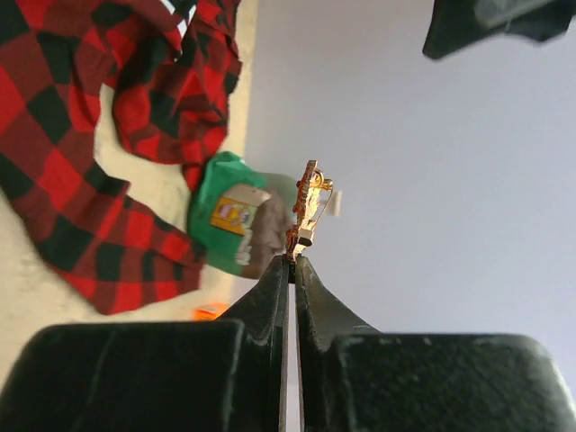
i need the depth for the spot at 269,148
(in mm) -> roughly 720 mm
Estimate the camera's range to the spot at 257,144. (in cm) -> roughly 72.4 cm
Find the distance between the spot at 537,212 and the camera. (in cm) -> roughly 62.3 cm
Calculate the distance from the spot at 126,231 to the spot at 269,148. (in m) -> roughly 0.399 m
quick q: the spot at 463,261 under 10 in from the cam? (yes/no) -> no
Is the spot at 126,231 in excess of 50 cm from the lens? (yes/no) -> no
